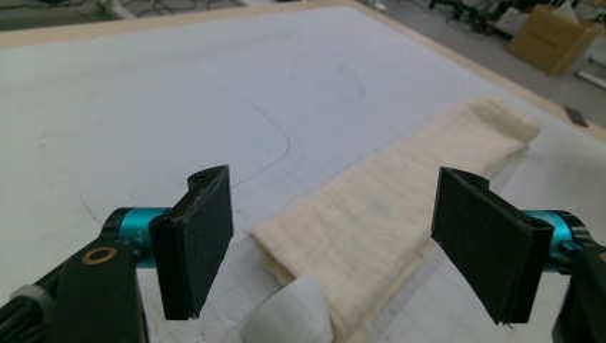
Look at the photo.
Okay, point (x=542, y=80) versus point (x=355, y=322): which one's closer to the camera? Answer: point (x=355, y=322)
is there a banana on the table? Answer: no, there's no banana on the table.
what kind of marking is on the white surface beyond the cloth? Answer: a thin, dark curved line
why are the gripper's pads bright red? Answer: the gripper's pads are actually black, not red.
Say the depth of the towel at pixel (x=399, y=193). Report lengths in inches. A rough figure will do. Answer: 8 in
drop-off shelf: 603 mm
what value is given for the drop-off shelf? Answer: 603 mm
